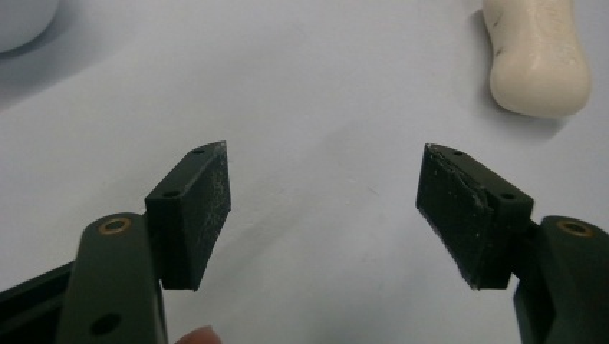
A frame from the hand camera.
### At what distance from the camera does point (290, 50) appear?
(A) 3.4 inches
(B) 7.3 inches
B

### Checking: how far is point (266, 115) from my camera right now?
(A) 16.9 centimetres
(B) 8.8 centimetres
A

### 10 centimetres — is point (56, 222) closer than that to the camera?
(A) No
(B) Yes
A

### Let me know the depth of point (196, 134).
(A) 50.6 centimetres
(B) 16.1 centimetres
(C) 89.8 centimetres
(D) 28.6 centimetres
B

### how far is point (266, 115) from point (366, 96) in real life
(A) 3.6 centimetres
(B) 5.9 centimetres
B

